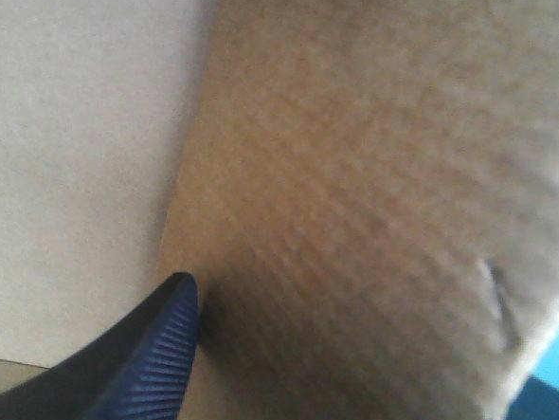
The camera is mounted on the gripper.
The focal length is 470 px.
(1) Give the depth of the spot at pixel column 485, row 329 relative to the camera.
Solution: 6.9 cm.
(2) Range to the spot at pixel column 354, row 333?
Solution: 8.7 cm.
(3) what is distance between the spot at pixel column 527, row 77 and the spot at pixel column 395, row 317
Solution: 4.3 cm.
